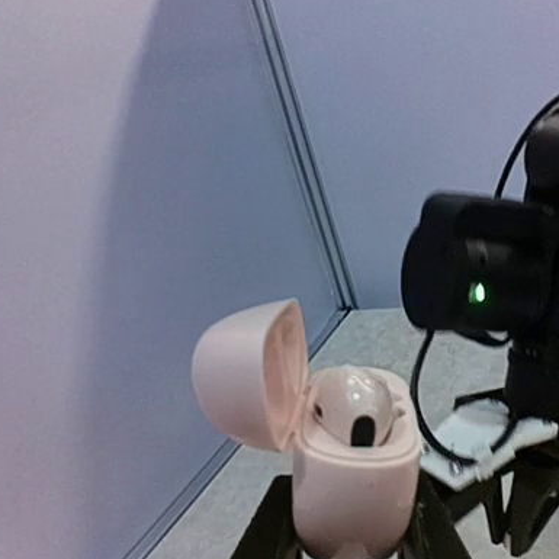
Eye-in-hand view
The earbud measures 13 mm across.
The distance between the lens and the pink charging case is 70 mm.
